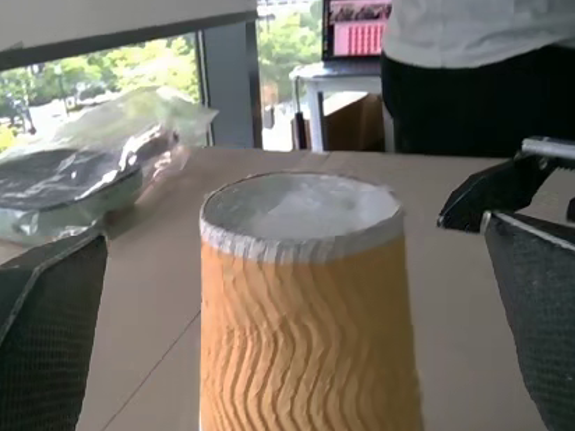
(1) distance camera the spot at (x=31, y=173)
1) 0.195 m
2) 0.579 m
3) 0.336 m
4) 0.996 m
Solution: 2)
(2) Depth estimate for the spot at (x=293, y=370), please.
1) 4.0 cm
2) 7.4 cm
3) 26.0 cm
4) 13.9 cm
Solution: 4)
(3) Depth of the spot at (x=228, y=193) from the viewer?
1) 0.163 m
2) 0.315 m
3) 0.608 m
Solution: 1)
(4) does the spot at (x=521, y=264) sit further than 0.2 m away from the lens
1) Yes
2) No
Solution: 2)
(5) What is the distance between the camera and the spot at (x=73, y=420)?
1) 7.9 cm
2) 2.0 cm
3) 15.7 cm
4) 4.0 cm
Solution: 1)
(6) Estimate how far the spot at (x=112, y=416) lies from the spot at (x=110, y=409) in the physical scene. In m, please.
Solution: 0.007 m.
